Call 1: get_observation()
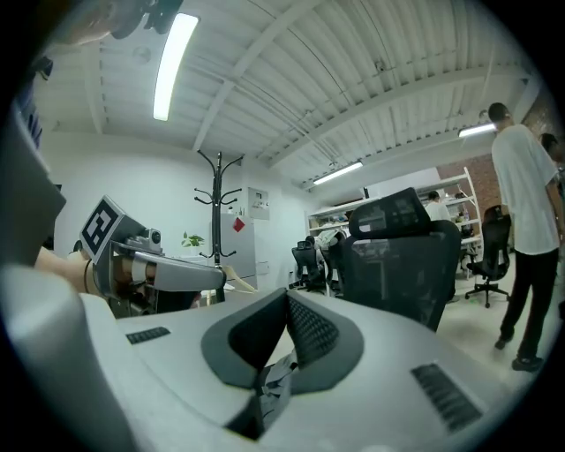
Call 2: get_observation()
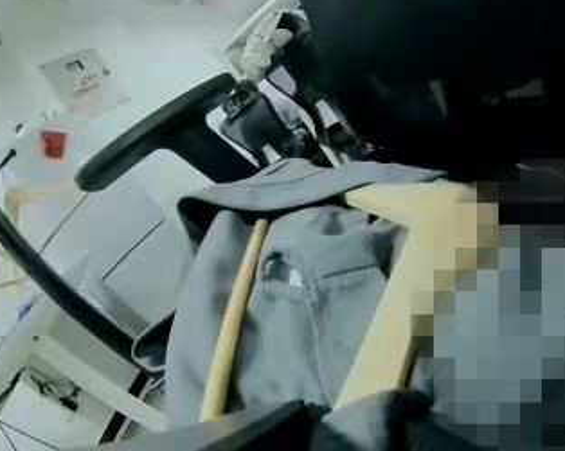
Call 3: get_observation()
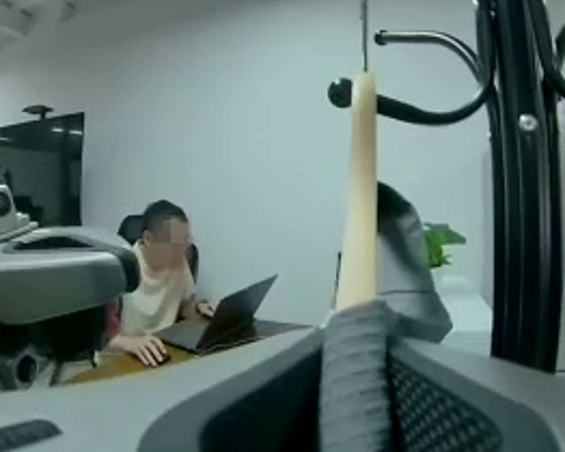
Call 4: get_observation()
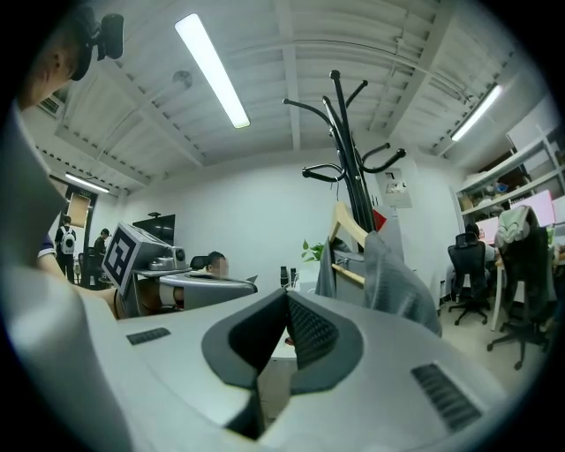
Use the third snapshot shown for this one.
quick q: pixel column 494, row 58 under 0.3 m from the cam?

yes

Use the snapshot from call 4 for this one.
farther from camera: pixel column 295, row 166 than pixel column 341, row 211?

yes

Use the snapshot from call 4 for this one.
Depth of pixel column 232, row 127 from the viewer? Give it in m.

Its depth is about 1.58 m.

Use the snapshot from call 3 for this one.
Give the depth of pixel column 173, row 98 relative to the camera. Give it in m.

Close to 1.93 m.

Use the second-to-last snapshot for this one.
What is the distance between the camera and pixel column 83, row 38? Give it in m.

Approximately 2.28 m.

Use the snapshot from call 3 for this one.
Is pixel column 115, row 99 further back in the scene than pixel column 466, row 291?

yes

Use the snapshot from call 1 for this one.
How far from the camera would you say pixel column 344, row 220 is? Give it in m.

The depth is 3.11 m.

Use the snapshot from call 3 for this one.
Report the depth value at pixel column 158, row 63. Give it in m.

That's 1.97 m.

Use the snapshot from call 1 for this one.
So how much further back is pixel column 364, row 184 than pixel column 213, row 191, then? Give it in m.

2.29 m farther.

